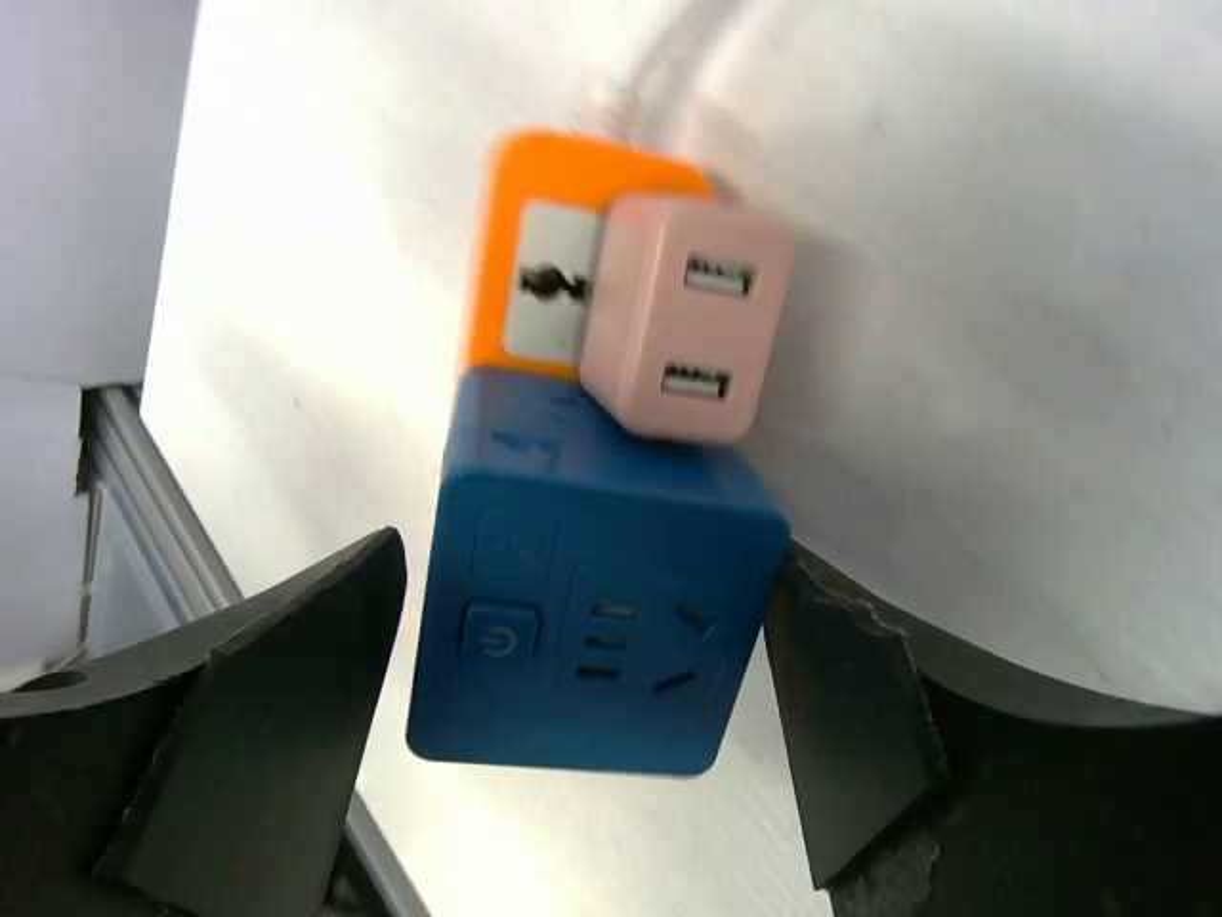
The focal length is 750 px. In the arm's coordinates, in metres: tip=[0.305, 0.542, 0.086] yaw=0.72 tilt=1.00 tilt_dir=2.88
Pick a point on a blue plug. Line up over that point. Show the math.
Blue plug: pixel (604, 564)
Where the gripper would land: (579, 553)
Offset right in the image: about 0.022 m
Offset up in the image: about 0.004 m
Image right, in the arm's axes = (cos(yaw), sin(yaw)) = (cos(0.72), sin(0.72)) = (0.752, 0.659)
Image up, in the arm's axes = (-sin(yaw), cos(yaw)) = (-0.659, 0.752)
Move = offset right * image right + offset up * image up = 0.022 * (0.752, 0.659) + 0.004 * (-0.659, 0.752) = (0.014, 0.018) m
New position = tip + move = (0.305, 0.542) + (0.014, 0.018) = (0.319, 0.560) m
Distance to move = sqrt(0.014^2 + 0.018^2) = 0.023 m
Already lined up (within 0.02 m)? 0.023 >= 0.02, so no
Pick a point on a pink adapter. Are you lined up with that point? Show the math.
Pink adapter: pixel (694, 272)
Where the gripper would land: (579, 553)
Offset right in the image: about 0.028 m
Offset up in the image: about 0.051 m
Image right, in the arm's axes = (cos(yaw), sin(yaw)) = (cos(0.72), sin(0.72)) = (0.752, 0.659)
Image up, in the arm's axes = (-sin(yaw), cos(yaw)) = (-0.659, 0.752)
Move = offset right * image right + offset up * image up = 0.028 * (0.752, 0.659) + 0.051 * (-0.659, 0.752) = (-0.013, 0.057) m
New position = tip + move = (0.305, 0.542) + (-0.013, 0.057) = (0.292, 0.599) m
Distance to move = sqrt((-0.013)^2 + 0.057^2) = 0.058 m
Lined up (within 0.02 m)? 0.058 >= 0.02, so no
